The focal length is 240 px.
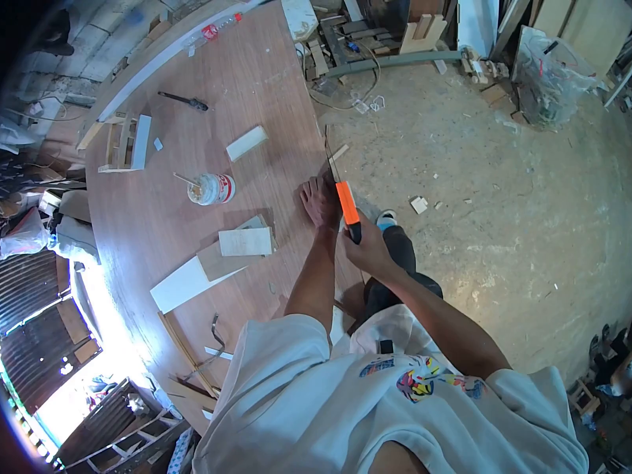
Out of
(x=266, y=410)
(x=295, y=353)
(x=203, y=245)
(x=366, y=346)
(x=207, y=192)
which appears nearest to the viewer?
(x=266, y=410)

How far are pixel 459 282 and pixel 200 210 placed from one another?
4.708 feet

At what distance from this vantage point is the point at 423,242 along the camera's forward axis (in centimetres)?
129.8

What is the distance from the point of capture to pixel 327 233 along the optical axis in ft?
1.740

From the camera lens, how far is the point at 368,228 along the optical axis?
416 millimetres

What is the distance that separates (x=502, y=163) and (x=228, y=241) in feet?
4.974

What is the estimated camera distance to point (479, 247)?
1.239 m

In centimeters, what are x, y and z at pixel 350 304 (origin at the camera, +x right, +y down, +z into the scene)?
(9.0, 18.1, 63.4)

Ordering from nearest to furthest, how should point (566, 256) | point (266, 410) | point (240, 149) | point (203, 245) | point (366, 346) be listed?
1. point (266, 410)
2. point (366, 346)
3. point (240, 149)
4. point (203, 245)
5. point (566, 256)

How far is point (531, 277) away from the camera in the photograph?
1.203m

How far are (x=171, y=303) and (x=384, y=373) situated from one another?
2.638 feet

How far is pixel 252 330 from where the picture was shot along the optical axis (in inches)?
11.64

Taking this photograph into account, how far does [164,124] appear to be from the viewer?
67.7 centimetres

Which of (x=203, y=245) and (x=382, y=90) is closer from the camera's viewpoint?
(x=203, y=245)

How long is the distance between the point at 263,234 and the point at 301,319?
1.091ft

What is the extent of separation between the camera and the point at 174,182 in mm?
700

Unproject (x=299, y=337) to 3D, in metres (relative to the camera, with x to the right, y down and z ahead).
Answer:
(-0.022, 0.122, 0.279)

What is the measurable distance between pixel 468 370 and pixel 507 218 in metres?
1.334

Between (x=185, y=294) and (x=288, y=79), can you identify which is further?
(x=185, y=294)

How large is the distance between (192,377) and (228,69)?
1177mm

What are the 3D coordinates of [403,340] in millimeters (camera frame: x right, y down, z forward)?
(165, 200, 417)

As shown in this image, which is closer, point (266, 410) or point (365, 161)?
point (266, 410)

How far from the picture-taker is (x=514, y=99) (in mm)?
986
